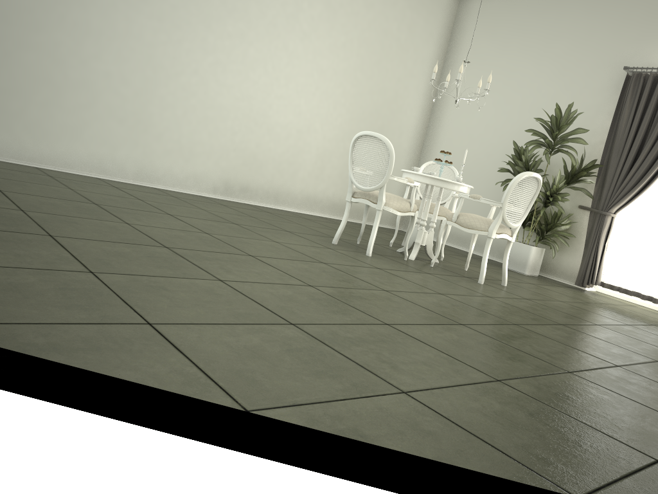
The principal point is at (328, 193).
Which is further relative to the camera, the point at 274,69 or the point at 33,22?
the point at 274,69

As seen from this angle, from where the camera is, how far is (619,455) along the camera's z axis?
5.80ft

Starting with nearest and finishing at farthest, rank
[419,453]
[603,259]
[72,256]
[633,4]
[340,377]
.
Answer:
[419,453]
[340,377]
[72,256]
[603,259]
[633,4]

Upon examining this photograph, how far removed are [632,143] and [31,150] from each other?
20.9 feet

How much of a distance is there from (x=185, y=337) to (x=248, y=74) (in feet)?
17.2

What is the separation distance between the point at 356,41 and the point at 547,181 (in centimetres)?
310

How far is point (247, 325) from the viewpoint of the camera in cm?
214

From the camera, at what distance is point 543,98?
24.8 ft

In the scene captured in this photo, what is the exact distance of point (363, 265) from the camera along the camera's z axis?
4.32 meters

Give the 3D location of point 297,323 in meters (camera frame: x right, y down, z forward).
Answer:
(-0.13, 0.53, 2.34)

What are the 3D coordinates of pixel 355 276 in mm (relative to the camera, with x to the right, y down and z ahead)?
(172, 553, 3757)

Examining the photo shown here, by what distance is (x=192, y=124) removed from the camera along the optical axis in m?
6.38

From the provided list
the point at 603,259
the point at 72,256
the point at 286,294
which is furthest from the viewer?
the point at 603,259

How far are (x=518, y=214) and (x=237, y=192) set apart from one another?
337cm

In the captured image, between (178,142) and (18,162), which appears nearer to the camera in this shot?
(18,162)

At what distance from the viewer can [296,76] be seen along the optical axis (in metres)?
7.17

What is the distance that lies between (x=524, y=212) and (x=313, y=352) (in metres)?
3.69

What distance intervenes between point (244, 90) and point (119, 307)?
16.4 ft

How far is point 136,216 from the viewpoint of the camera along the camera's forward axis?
400 cm

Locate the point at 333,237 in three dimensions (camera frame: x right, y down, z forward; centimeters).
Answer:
(5, 44, 569)

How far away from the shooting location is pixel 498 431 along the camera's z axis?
5.63ft

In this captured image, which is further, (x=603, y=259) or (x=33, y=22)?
(x=603, y=259)

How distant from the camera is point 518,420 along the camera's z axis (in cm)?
185
